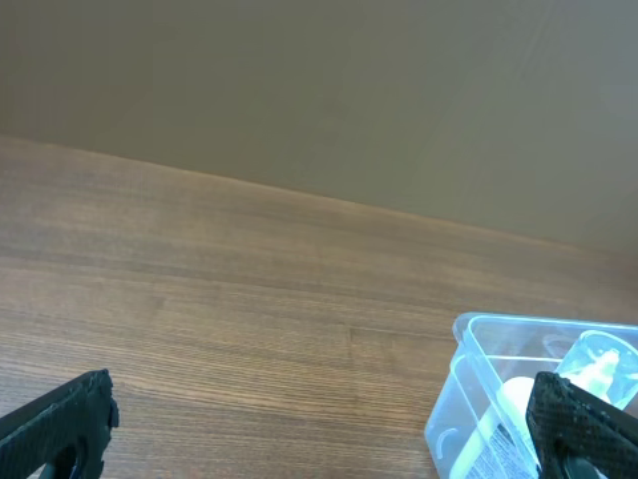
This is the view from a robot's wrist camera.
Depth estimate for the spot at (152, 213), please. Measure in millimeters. 477 mm
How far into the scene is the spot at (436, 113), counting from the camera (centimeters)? 56.4 cm
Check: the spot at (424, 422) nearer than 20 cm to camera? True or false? false
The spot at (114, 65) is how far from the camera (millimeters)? 522 mm
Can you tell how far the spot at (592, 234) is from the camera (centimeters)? 67.0 cm
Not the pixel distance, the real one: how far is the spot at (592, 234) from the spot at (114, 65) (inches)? 28.4 in
